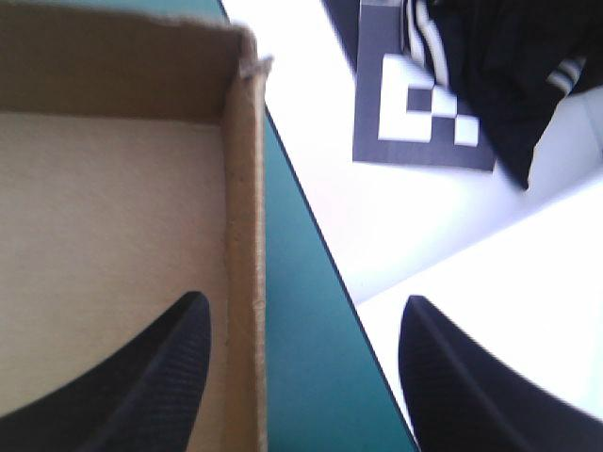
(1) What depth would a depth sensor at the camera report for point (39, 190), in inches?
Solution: approximately 8.8in
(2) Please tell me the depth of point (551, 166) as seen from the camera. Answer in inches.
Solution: approximately 18.3in
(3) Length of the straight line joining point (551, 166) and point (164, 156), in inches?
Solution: approximately 15.4in
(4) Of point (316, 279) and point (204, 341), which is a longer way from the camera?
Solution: point (316, 279)
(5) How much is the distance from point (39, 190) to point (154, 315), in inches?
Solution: approximately 3.2in
